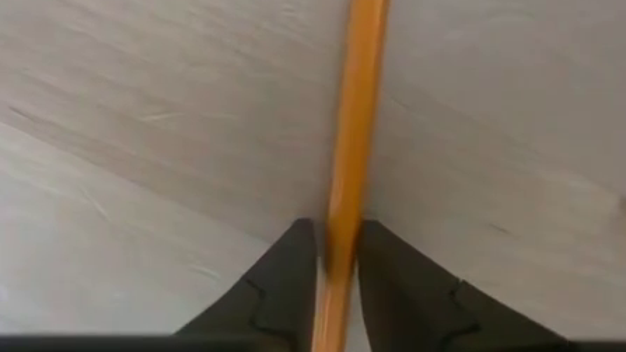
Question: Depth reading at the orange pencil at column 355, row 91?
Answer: approximately 8.8 centimetres

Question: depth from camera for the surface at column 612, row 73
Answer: approximately 9.2 centimetres

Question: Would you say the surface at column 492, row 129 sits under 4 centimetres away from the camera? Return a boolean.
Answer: false

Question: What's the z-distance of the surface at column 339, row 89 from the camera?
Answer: approximately 9.0 centimetres

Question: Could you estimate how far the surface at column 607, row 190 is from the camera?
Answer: approximately 9.9 centimetres

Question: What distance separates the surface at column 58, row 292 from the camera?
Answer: approximately 10.0 centimetres

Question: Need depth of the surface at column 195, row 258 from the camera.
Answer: approximately 9.9 centimetres

